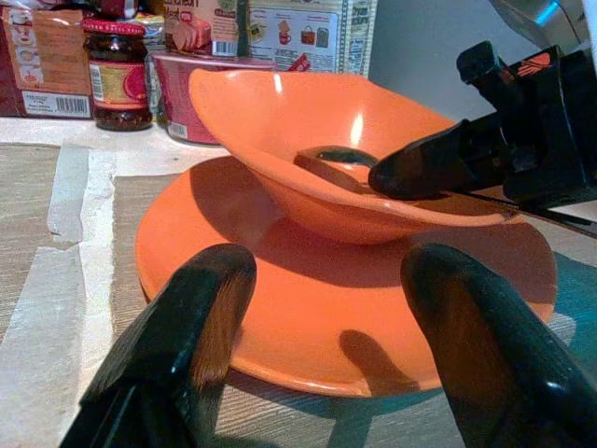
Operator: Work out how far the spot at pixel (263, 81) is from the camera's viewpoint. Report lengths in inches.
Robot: 10.0 inches.
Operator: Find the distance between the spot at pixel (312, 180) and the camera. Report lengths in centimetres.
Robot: 14.2 centimetres.
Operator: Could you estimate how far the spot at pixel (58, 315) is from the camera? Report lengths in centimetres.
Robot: 15.4 centimetres.
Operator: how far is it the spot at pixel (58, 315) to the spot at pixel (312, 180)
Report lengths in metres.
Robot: 0.118 metres.
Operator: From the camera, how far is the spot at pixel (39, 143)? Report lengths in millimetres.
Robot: 333 millimetres.
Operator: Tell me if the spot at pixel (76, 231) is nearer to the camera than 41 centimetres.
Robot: Yep.
